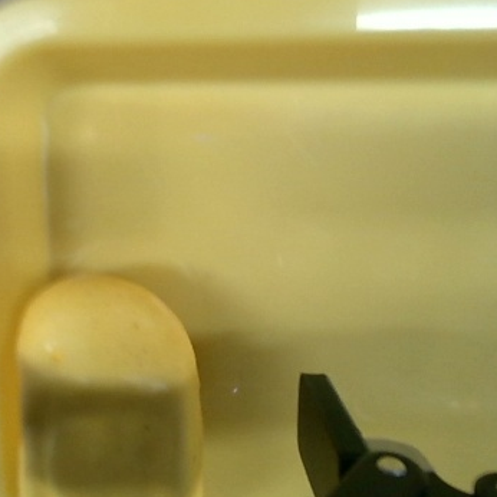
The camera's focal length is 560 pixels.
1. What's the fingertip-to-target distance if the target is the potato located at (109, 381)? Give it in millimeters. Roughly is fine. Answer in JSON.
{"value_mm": 11}
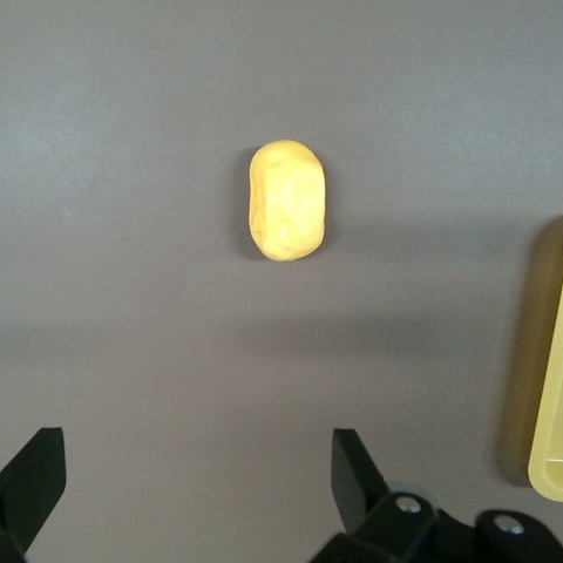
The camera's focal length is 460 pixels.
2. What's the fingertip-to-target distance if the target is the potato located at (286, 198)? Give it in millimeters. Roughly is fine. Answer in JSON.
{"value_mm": 215}
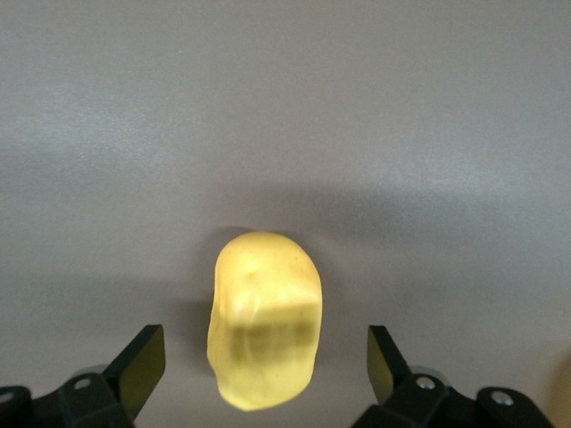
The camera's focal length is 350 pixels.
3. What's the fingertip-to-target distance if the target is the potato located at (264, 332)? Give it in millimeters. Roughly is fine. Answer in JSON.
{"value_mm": 15}
